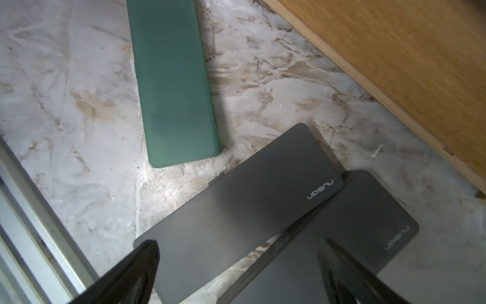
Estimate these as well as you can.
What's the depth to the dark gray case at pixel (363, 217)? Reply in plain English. Looks like 14.9 centimeters.
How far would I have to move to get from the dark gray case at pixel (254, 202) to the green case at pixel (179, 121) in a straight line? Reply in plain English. That's roughly 10.4 centimeters.
